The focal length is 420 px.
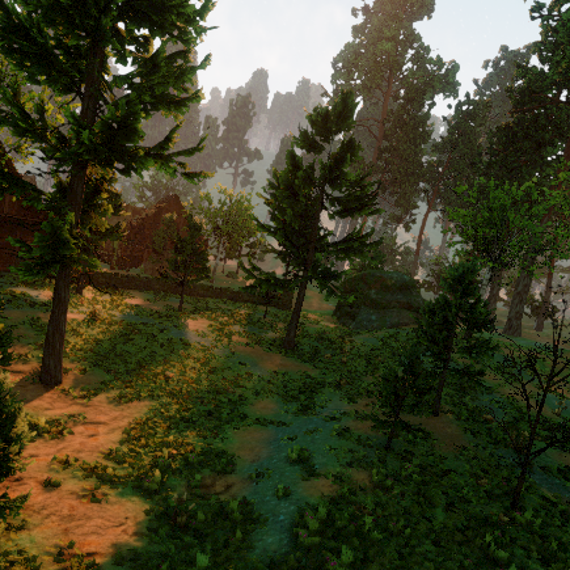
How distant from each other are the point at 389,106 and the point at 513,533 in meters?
80.9

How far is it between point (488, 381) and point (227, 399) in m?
13.2

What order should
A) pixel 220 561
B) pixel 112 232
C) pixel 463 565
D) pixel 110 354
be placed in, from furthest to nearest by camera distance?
pixel 112 232
pixel 110 354
pixel 463 565
pixel 220 561

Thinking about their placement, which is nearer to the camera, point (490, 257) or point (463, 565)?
point (463, 565)

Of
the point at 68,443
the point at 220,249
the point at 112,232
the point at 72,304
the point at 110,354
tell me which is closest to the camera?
the point at 68,443

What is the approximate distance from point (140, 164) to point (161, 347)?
10.6m

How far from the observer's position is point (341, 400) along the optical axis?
60.4ft

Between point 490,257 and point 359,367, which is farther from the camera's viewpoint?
point 490,257

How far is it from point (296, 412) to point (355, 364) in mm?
7368

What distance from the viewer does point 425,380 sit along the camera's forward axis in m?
13.1

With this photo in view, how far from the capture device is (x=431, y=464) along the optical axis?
13091 millimetres

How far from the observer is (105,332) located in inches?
790

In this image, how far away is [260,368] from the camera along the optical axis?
2124 cm

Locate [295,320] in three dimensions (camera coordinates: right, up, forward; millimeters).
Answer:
(541, -2116, 24444)

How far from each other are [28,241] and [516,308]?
134 feet

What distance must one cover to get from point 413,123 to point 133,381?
191 ft

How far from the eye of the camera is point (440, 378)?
16.6 meters

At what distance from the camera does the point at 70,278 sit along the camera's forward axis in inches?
569

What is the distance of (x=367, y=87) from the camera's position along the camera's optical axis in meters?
68.3

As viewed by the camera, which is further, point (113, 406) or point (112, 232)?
point (112, 232)

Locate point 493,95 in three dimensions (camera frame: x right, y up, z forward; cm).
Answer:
(3494, 3194, 7545)

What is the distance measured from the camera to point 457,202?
6022 cm

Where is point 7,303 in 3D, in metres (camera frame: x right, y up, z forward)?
(-13.78, -0.94, 19.73)
